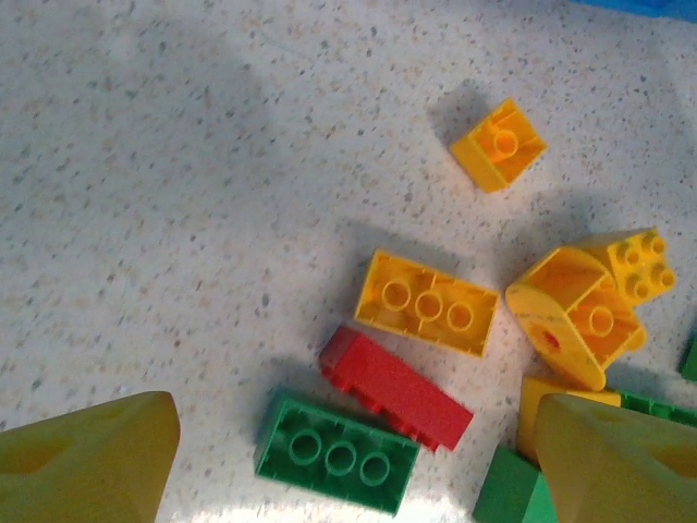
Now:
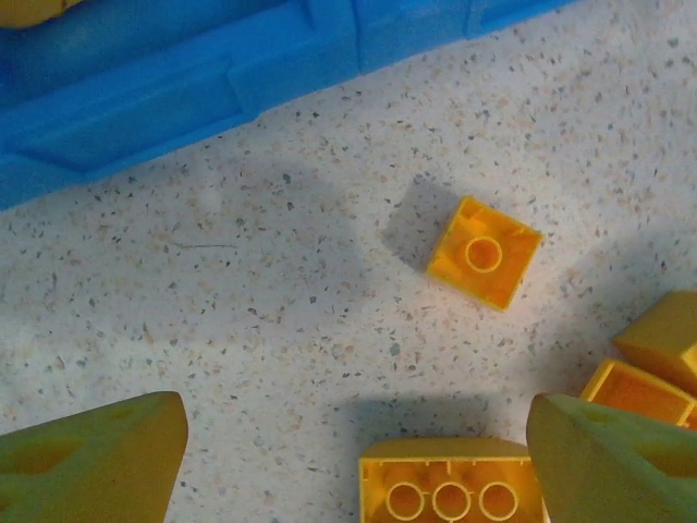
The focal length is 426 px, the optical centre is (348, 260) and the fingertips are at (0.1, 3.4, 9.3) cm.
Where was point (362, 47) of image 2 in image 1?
out of view
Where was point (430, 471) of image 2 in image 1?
[422, 278]
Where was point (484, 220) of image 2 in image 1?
[508, 126]
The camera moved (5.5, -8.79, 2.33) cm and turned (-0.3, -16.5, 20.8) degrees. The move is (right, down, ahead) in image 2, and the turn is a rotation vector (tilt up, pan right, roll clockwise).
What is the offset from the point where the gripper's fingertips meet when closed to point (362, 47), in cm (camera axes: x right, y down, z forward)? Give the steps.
Same point in image 1: out of view, so can't triangulate
Depth ≈ 13.6 cm
Right of the camera = (x − centre x) × depth / focal length = (362 − 348) × 13.6 / 426 = 0.4 cm
Down from the camera = (y − centre y) × depth / focal length = (47 − 260) × 13.6 / 426 = -6.8 cm
From the fingertips = (right, down, depth) − fingertips = (0.4, -6.8, 13.6) − (0.1, 3.4, 9.3) = (0.3, -10.2, 4.3) cm
Between the fingers? no
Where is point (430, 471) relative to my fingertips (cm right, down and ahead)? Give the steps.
Same point in image 1: (422, 278)
Lens distortion: small
With the camera's turn undone = (422, 278) rotated by (0.3, 16.5, -20.8) degrees = (558, 224)
Shift in y = 224 − 471 = -247 px
Pixels from centre = 224 − 260 = -36 px
Depth = (focal length × move down − pixels from centre × move ahead) / shift = (426 × (-8.79) − (-36) × 2.33) / (-247) = (-3744.54 − (-83.88)) / (-247) = -3660.66 / (-247) = 14.8 cm
Right of the camera = (x − centre x) × depth / focal length = (430 − 348) × 14.8 / 426 = 2.8 cm
Down from the camera = (y − centre y) × depth / focal length = (471 − 260) × 14.8 / 426 = 7.3 cm
From the fingertips = (right, down, depth) − fingertips = (2.8, 7.3, 14.8) − (0.1, 3.4, 9.3) = (2.7, 3.9, 5.5) cm
Between the fingers? no
